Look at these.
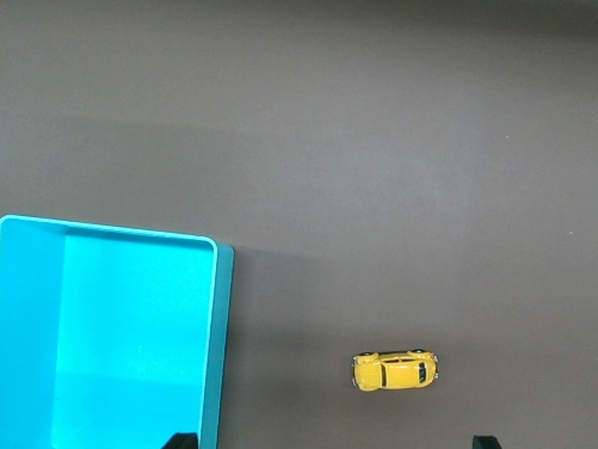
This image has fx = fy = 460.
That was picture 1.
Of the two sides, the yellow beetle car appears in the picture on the right.
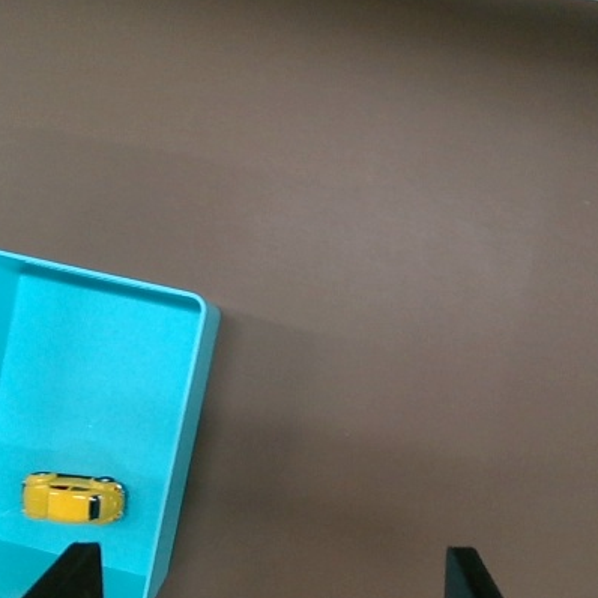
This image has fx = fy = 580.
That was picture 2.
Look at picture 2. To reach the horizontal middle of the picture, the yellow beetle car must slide right.
